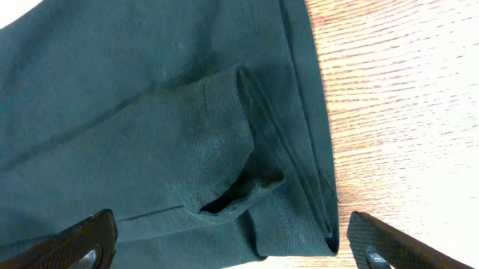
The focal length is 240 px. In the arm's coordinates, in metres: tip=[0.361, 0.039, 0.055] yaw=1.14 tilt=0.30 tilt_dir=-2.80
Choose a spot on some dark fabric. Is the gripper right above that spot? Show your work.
Dark fabric: pixel (165, 127)
Spot straight below the gripper: (258, 167)
Offset right in the picture ≈ -0.065 m
Offset up in the picture ≈ 0.023 m
Picture right, in the arm's axes = (cos(yaw), sin(yaw)) = (cos(1.14), sin(1.14)) = (0.418, 0.909)
Picture up, in the arm's axes = (-sin(yaw), cos(yaw)) = (-0.909, 0.418)
Move = offset right · picture right + offset up · picture up = -0.065 · (0.418, 0.909) + 0.023 · (-0.909, 0.418) = (-0.048, -0.049) m
New position = tip + move = (0.361, 0.039) + (-0.048, -0.049) = (0.313, -0.010) m
Distance to move = √((-0.048)² + (-0.049)²) = 0.069 m
Lined up (within 0.02 m)? 0.069 ≥ 0.02, so no
